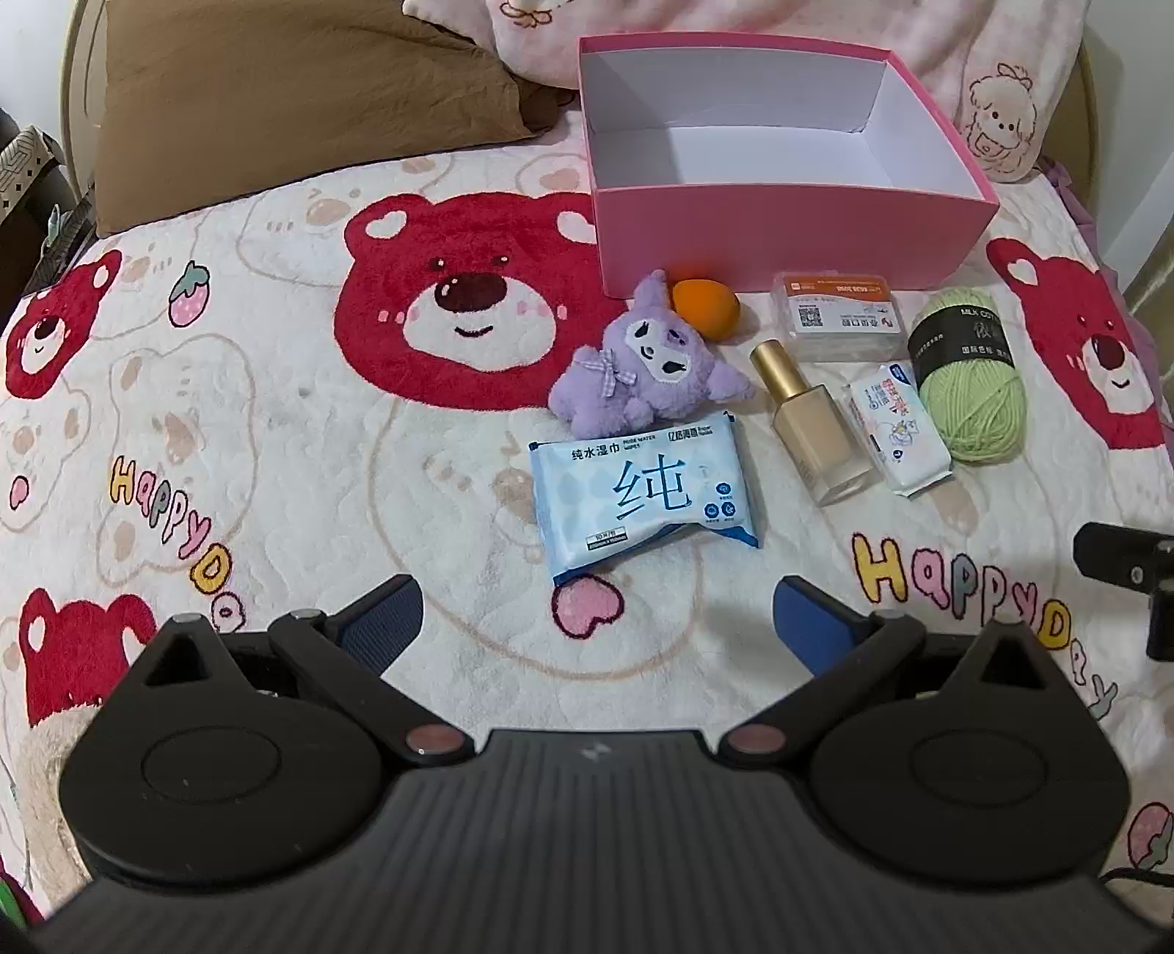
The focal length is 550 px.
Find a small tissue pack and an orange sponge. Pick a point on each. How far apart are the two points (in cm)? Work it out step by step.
Small tissue pack: at (899, 429), depth ≈ 30.9 cm
Orange sponge: at (706, 298), depth ≈ 34.5 cm
Offset in the image plane ≈ 14.8 cm
Depth offset = 34.5 - 30.9 = 3.6 cm
Total distance = √(offset in the image plane² + depth offset²) = √(14.8² + 3.6²) = 15.2 cm
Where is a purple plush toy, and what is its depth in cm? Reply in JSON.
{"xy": [649, 362], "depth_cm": 32.1}
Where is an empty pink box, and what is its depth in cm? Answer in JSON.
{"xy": [793, 234], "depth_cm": 31.7}
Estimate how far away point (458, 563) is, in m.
0.307
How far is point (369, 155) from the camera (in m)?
0.441
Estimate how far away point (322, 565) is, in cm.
30.8
